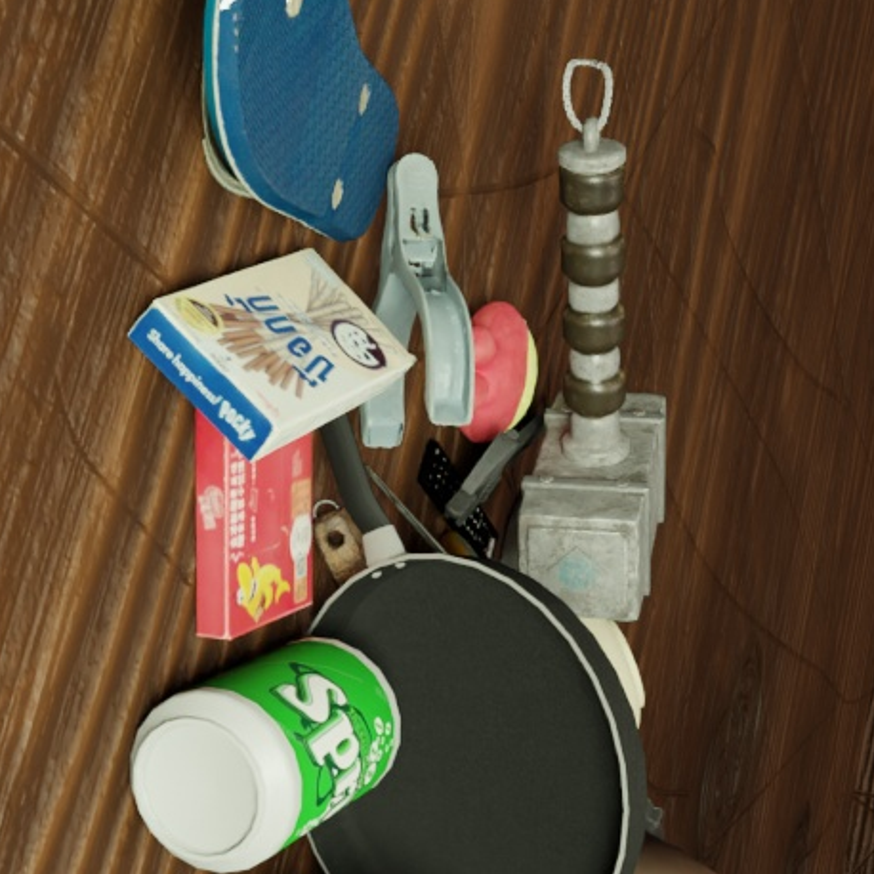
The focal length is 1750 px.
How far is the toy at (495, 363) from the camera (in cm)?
112.6
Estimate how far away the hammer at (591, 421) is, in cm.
106.9
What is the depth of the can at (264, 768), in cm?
86.0
